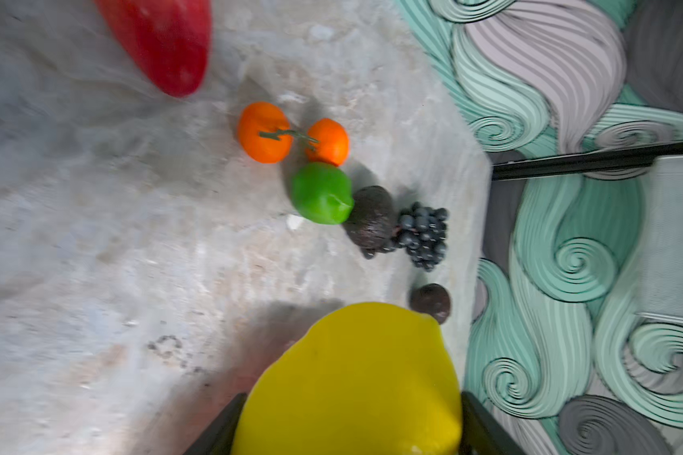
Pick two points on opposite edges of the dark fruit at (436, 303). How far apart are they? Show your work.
True span: about 5.9 cm
Edges: (413, 291), (450, 310)
Apparent span = sqrt((450 - 413)^2 + (310 - 291)^2) = 42 px
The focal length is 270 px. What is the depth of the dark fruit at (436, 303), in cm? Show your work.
Distance from the camera = focal length * true span / apparent span = 270 * 5.9 / 42 = 37.9 cm
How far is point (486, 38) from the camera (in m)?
0.419
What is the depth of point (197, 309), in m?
0.205
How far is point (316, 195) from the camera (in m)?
0.231
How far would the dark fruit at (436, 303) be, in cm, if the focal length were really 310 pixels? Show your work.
Distance from the camera = focal length * true span / apparent span = 310 * 5.9 / 42 = 43.5 cm
